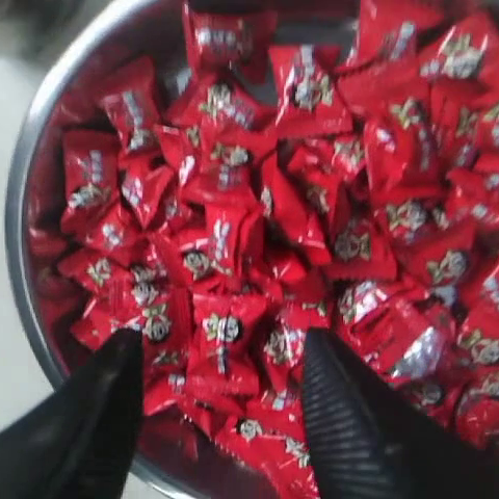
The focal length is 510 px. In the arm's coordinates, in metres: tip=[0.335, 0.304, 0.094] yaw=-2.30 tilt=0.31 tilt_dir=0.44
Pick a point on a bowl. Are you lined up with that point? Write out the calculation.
Bowl: pixel (131, 28)
Where the gripper would land: (274, 276)
Gap right in the image ≈ -0.060 m
Gap up in the image ≈ 0.085 m
Image right, in the arm's axes = (cos(yaw), sin(yaw)) = (cos(-2.30), sin(-2.30)) = (-0.666, -0.746)
Image up, in the arm's axes = (-sin(yaw), cos(yaw)) = (0.746, -0.666)
Move = gap right × image right + gap up × image up = -0.060 × (-0.666, -0.746) + 0.085 × (0.746, -0.666) = (0.103, -0.012) m
New position = tip + move = (0.335, 0.304) + (0.103, -0.012) = (0.438, 0.292) m
Length of the move = √(0.103² + (-0.012)²) = 0.104 m
Lined up (within 0.02 m)? 0.104 ≥ 0.02, so no
